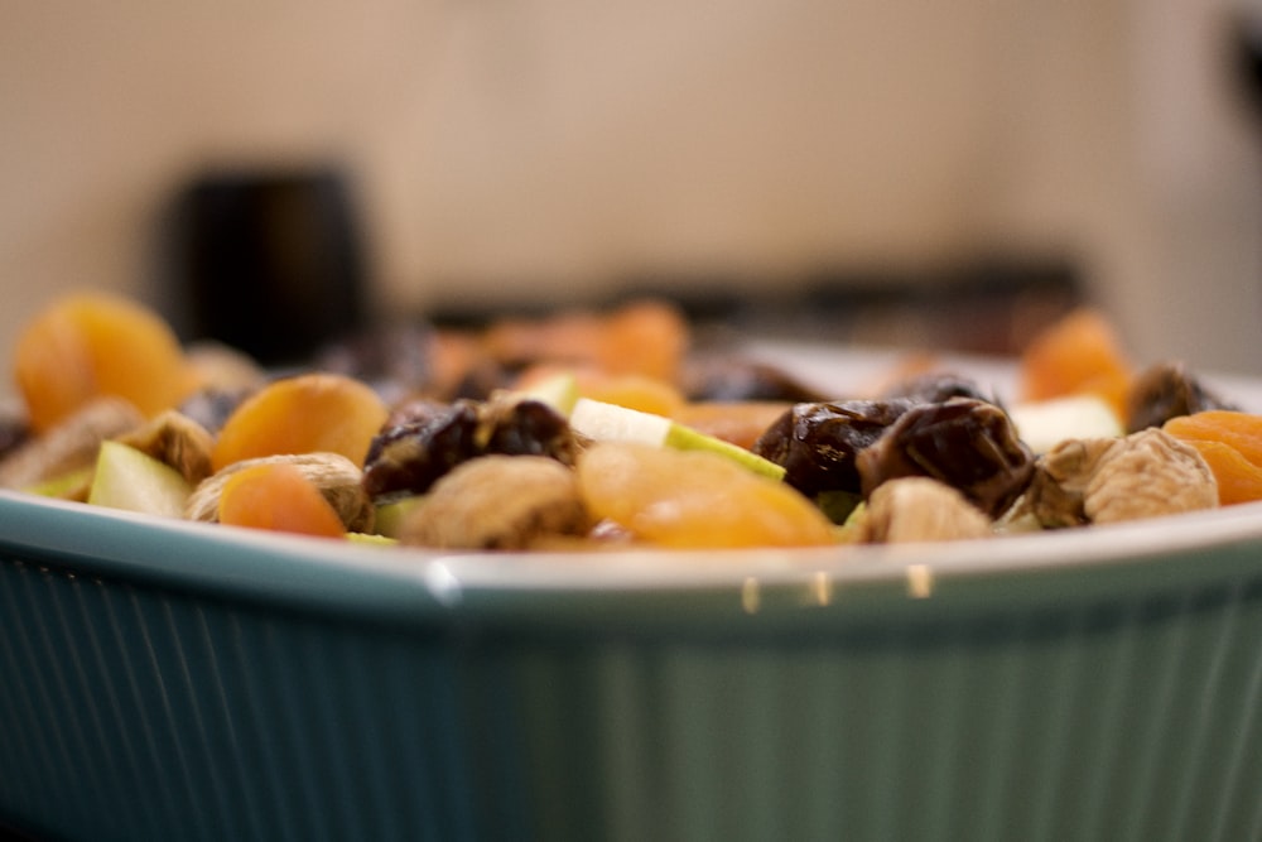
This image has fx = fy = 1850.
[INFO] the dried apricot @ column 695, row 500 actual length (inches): 1.6
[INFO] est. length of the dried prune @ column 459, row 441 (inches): 1.4
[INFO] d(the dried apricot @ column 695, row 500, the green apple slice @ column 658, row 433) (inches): 2.0
